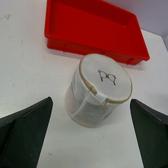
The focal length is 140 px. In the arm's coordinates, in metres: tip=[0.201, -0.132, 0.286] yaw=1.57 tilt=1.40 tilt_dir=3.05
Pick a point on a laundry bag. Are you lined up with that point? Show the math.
Laundry bag: pixel (98, 91)
Going straight down, the gripper lands at: (46, 134)
Offset right in the picture ≈ 0.073 m
Offset up in the picture ≈ 0.079 m
Picture right, in the arm's axes = (cos(yaw), sin(yaw)) = (cos(1.57), sin(1.57)) = (0.001, 1.000)
Picture up, in the arm's axes = (-sin(yaw), cos(yaw)) = (-1.000, 0.001)
Move = offset right * picture right + offset up * picture up = 0.073 * (0.001, 1.000) + 0.079 * (-1.000, 0.001) = (-0.079, 0.073) m
Goal = tip + move = (0.201, -0.132) + (-0.079, 0.073) = (0.122, -0.059) m
Length of the move = sqrt((-0.079)^2 + 0.073^2) = 0.108 m
Lined up (within 0.02 m)? 0.108 >= 0.02, so no
